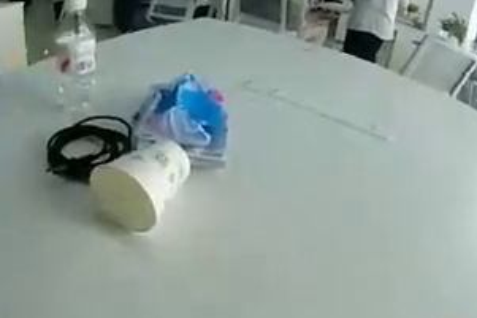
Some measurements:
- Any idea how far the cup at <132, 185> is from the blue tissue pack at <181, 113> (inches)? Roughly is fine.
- ~6 in
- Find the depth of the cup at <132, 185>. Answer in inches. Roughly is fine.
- ~11 in
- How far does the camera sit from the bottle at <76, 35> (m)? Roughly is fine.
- ~0.41 m
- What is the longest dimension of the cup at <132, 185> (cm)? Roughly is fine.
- ~10 cm
